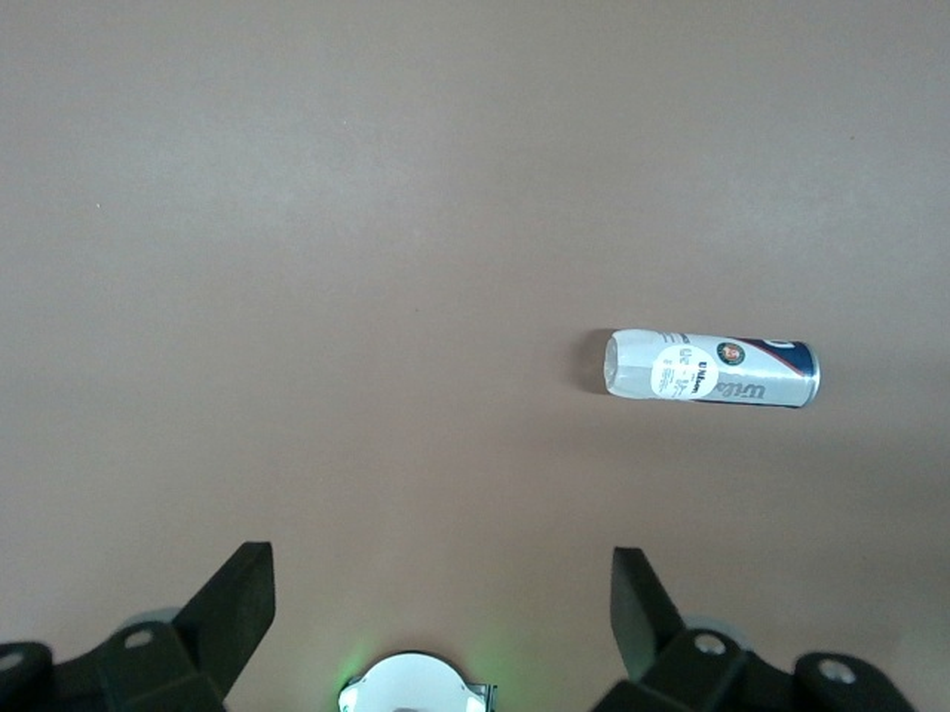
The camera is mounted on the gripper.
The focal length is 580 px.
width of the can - 0.068 m
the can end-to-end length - 0.222 m
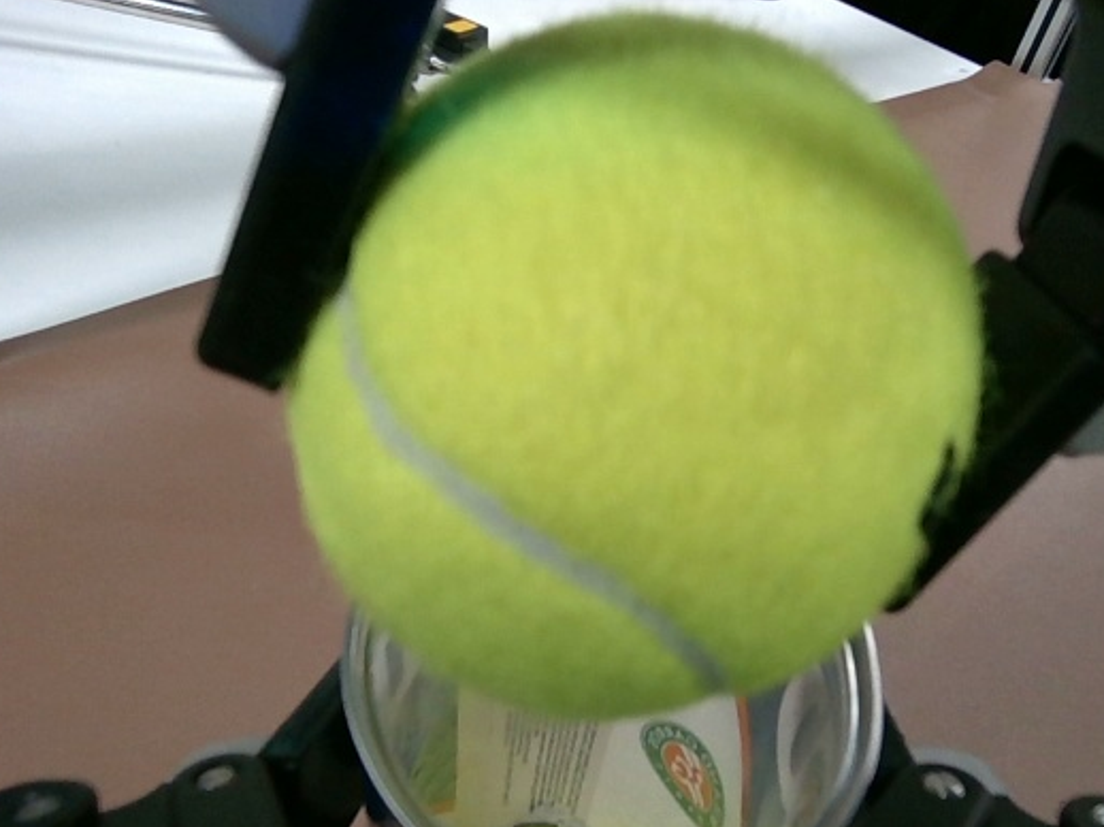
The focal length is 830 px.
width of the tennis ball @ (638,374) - 0.066 m
